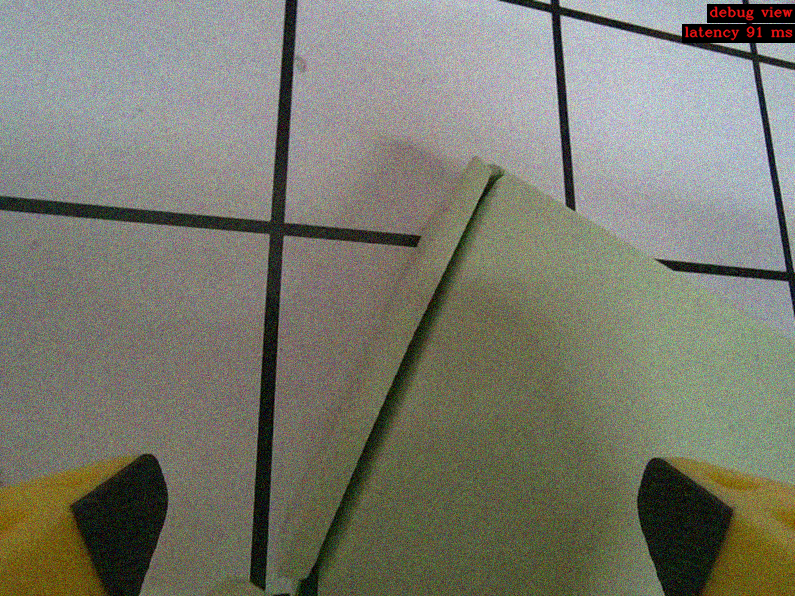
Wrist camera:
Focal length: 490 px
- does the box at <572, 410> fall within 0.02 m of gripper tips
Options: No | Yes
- No
